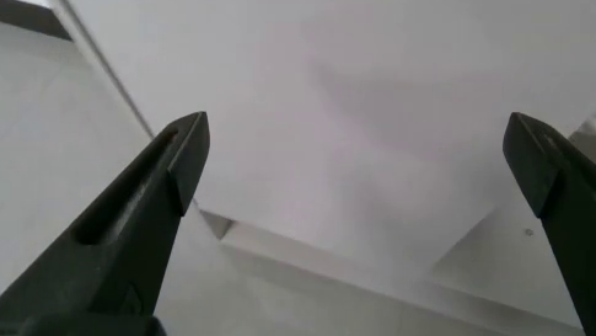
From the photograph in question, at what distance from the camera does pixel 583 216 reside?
8.7cm

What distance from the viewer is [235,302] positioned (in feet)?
1.962

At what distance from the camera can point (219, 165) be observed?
1.254 ft

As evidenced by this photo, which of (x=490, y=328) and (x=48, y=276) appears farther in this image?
(x=490, y=328)

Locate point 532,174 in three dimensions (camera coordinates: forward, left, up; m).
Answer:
(0.107, -0.066, -0.002)

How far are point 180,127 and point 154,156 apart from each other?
16 millimetres

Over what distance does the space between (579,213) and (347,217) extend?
307mm

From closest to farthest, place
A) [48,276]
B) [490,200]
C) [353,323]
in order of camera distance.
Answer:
[48,276] → [490,200] → [353,323]

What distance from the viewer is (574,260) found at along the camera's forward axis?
9.1 cm

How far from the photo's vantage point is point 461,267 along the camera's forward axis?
478 millimetres

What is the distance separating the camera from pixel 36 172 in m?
0.687

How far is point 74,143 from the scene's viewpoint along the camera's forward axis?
0.702 metres

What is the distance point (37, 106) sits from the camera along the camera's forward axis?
73.2 centimetres

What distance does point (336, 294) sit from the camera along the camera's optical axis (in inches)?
23.44

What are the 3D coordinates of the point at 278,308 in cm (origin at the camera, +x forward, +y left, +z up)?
(59.1, 2.6, -19.9)

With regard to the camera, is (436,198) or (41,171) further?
(41,171)

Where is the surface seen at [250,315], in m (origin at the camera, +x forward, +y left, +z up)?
(0.591, 0.066, -0.208)

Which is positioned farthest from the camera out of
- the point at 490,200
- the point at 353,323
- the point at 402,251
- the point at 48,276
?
the point at 353,323

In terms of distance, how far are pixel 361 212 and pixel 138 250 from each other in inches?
11.75

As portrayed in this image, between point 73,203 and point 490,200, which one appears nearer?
point 490,200

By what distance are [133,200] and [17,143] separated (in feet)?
2.463

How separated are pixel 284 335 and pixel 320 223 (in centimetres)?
23.4

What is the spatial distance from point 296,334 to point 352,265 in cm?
12.3
